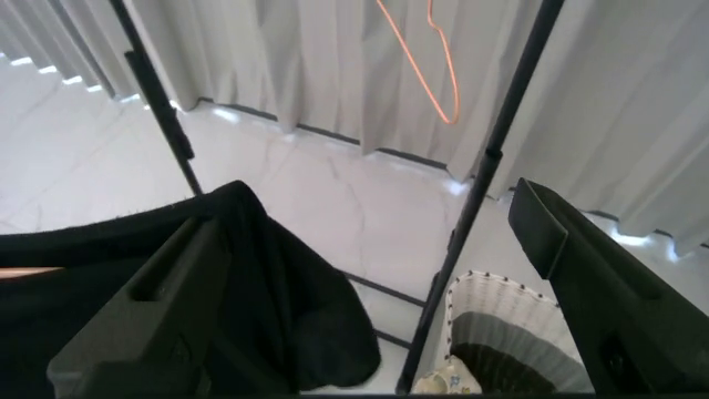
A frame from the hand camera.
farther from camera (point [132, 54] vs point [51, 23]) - point [51, 23]
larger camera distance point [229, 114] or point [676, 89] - point [229, 114]
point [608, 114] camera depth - 103 cm
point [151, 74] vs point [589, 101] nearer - point [151, 74]
